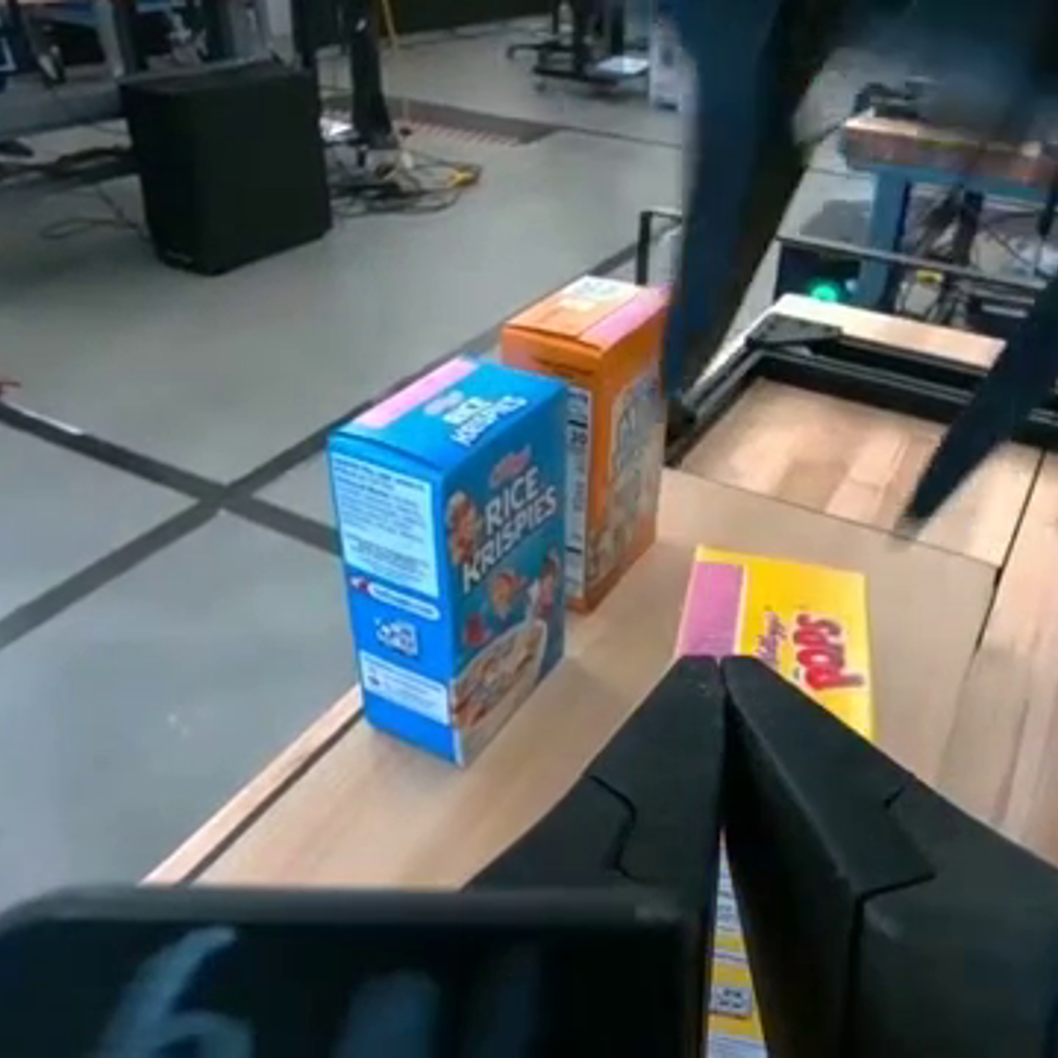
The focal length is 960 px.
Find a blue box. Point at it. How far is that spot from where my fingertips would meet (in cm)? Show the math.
Where the fingertips would meet: pixel (729, 703), depth: about 11.0 cm
Blue box: pixel (456, 553), depth: about 28.3 cm
Forward = object depth - fingertip depth = 28.3 - 11.0 = 17.3 cm
Right of the fingertips: about -6.5 cm
Down from the fingertips: about -1.4 cm
Total distance = sqrt(forward^2 + right^2 + down^2) = sqrt(17.3^2 + (-6.5)^2 + (-1.4)^2) = 18.5 cm
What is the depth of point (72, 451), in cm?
224.2
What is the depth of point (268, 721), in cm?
155.7
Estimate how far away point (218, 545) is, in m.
1.961
